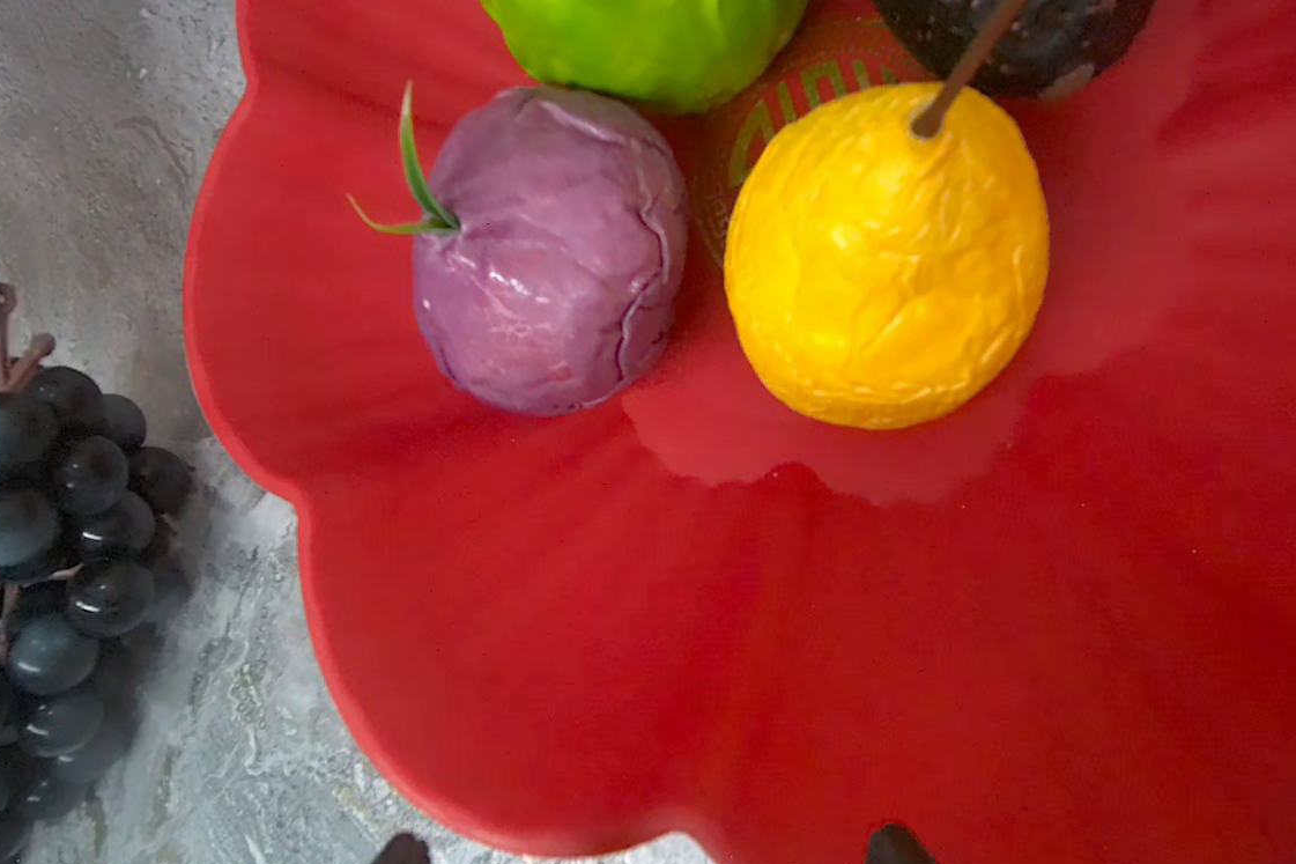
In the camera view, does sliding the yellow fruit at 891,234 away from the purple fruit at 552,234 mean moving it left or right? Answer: Right.
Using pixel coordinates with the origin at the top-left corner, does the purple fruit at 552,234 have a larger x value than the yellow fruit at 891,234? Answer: No.
